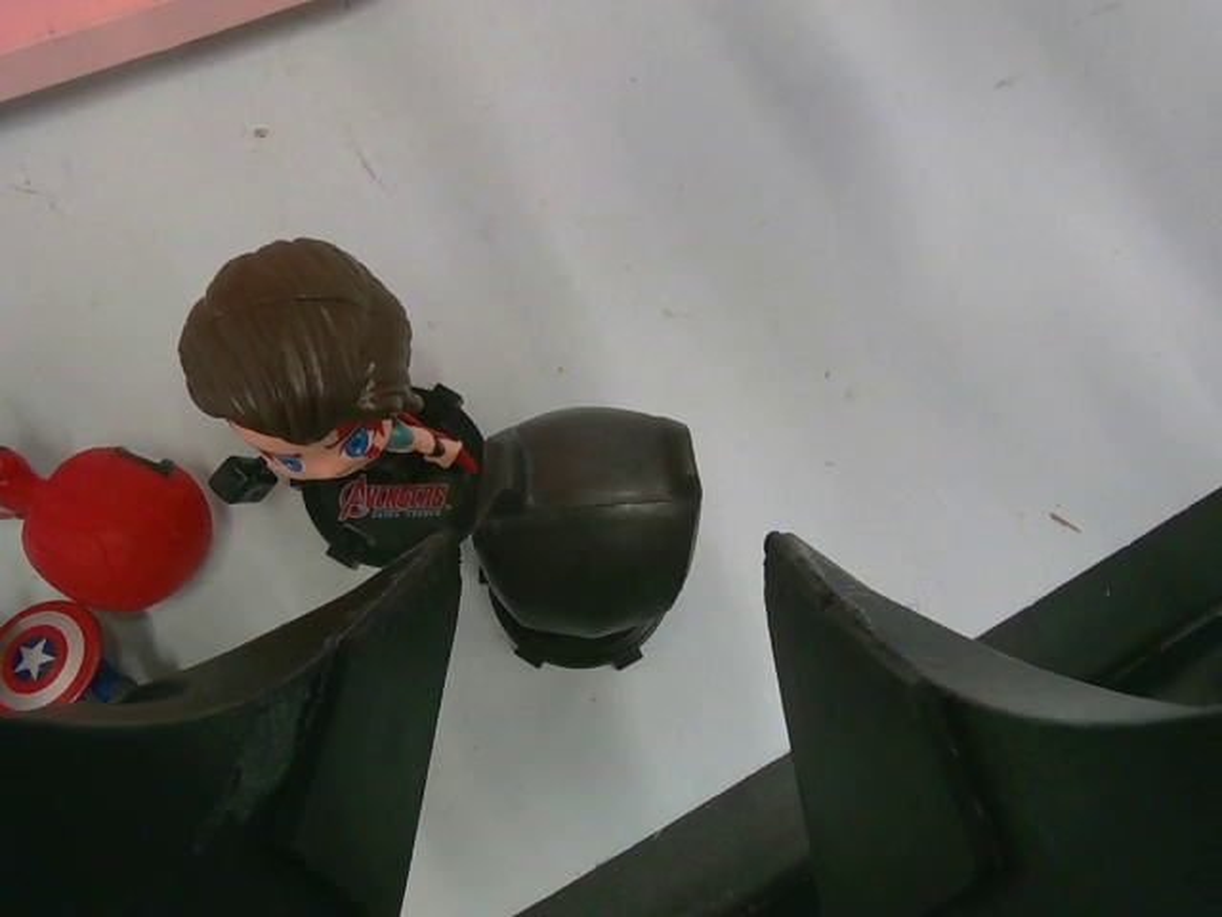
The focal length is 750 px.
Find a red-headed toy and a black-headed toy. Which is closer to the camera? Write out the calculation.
Red-headed toy: pixel (115, 530), depth ≈ 17.8 cm
Black-headed toy: pixel (587, 526), depth ≈ 12.8 cm
Depths: 12.8 < 17.8
Answer: black-headed toy
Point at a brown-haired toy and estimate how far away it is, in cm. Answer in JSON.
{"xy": [308, 365], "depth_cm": 13.5}
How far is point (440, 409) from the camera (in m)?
0.223
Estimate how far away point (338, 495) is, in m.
0.215
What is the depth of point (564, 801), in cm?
20.7
